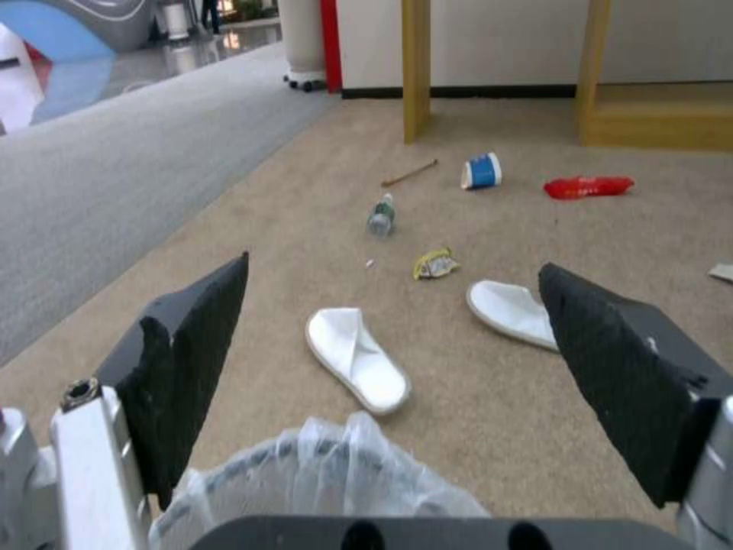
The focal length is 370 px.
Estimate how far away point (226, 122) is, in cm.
208.4
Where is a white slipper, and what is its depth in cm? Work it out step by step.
Pixel: (340, 338)
Endpoints: (335, 375), (378, 344)
Apparent size = √((378 - 335)² + (375 - 344)²) = 53 px
True size ≈ 9.1 cm
Depth = focal length × true size / apparent size = 370 × 9.1 / 53 = 63.5 cm
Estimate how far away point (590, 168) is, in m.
1.182
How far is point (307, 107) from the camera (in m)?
2.127
